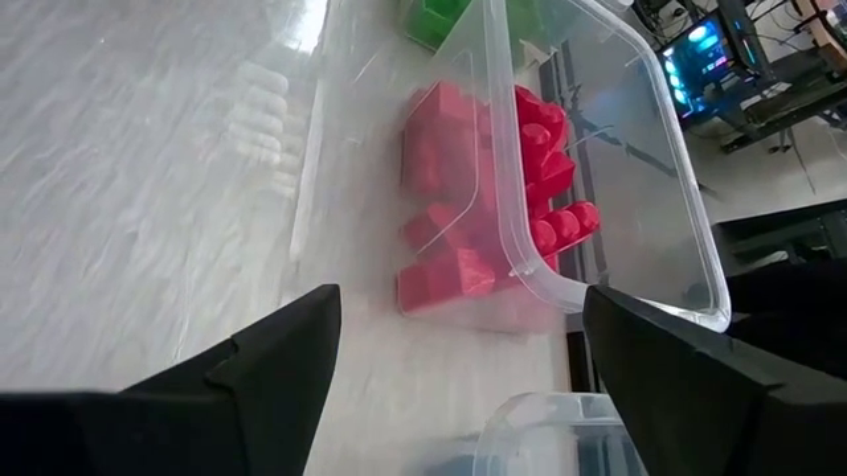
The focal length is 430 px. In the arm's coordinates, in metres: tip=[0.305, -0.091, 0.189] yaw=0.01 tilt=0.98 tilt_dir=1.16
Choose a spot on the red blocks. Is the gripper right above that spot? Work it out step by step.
Red blocks: at (463, 198)
Going straight down, the gripper lands at: (269, 403)
Gap right in the image ≈ 0.074 m
Gap up in the image ≈ 0.112 m
Image right, in the arm's axes = (cos(yaw), sin(yaw)) = (cos(0.01), sin(0.01)) = (1.000, 0.010)
Image up, in the arm's axes = (-sin(yaw), cos(yaw)) = (-0.010, 1.000)
Move = gap right × image right + gap up × image up = 0.074 × (1.000, 0.010) + 0.112 × (-0.010, 1.000) = (0.073, 0.113) m
Target = tip + move = (0.305, -0.091) + (0.073, 0.113) = (0.378, 0.022) m
Length of the move = √(0.073² + 0.113²) = 0.135 m
Lined up (within 0.02 m)? 0.135 ≥ 0.02, so no
